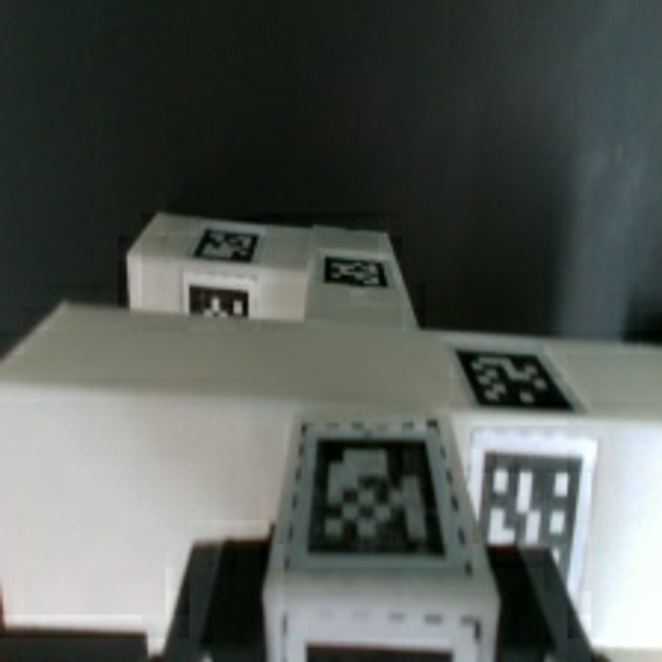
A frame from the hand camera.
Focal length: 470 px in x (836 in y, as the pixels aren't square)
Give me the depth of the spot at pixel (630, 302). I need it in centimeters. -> That's 19.1 cm.
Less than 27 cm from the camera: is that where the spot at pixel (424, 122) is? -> yes
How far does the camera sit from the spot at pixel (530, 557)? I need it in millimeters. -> It's 72 mm away.
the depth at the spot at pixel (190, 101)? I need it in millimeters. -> Estimated at 176 mm.
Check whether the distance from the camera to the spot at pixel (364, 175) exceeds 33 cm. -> no
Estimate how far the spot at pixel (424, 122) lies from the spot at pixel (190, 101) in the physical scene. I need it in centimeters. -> Around 8.8 cm.
